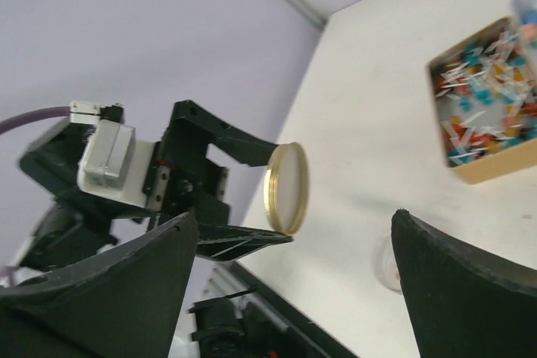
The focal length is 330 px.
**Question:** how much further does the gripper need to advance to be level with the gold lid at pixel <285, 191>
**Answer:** 8.6 cm in the pointing direction.

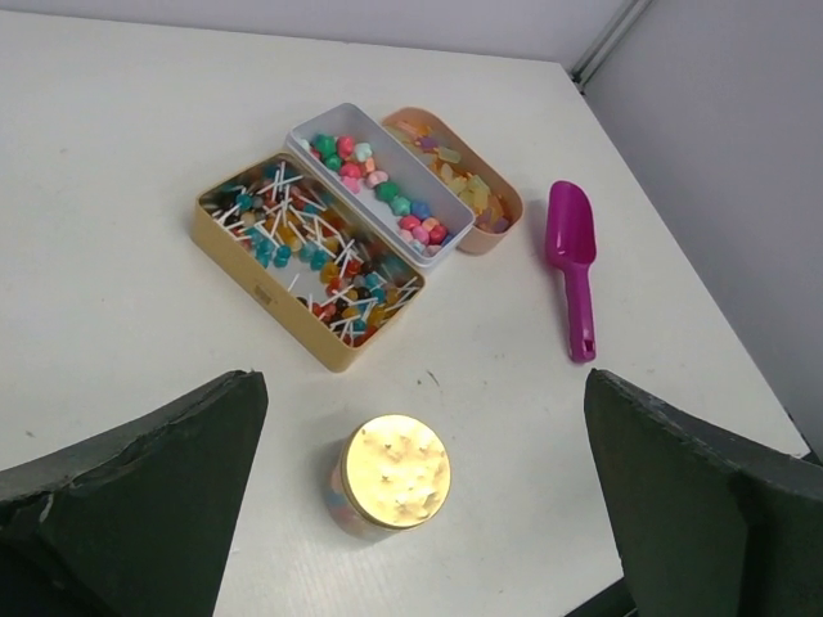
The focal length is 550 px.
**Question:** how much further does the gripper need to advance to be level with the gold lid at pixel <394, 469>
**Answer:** 8.9 cm in the pointing direction.

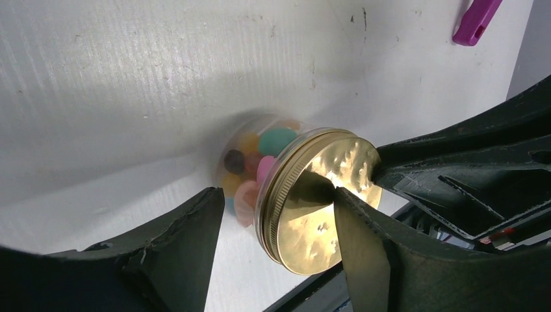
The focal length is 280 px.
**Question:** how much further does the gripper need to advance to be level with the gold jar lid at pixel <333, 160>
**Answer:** 0.5 cm in the pointing direction.

